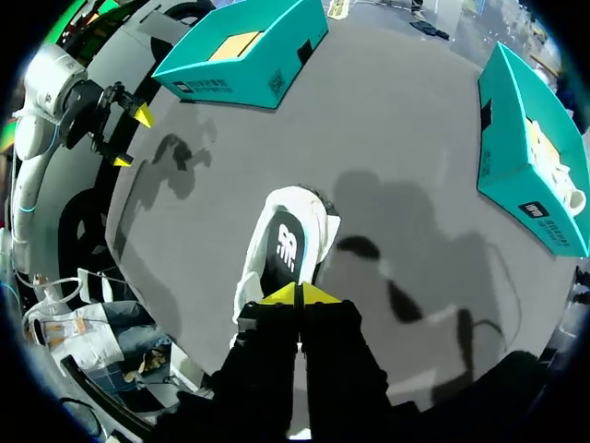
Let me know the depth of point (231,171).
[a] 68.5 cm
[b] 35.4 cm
[b]
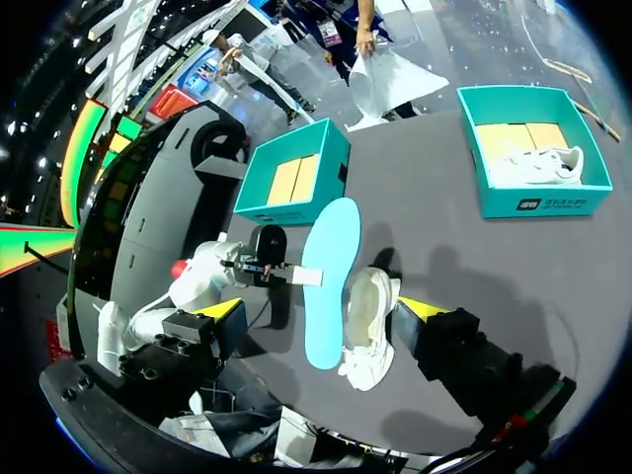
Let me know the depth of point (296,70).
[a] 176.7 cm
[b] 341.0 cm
[b]
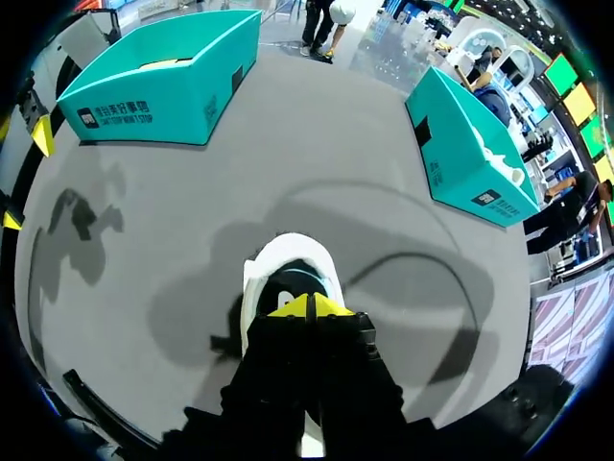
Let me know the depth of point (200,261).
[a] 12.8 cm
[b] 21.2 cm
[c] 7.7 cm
[b]
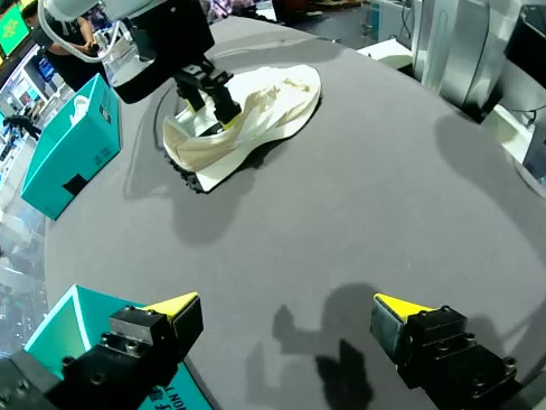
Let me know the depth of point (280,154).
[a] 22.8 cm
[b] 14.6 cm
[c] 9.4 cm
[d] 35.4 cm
[d]
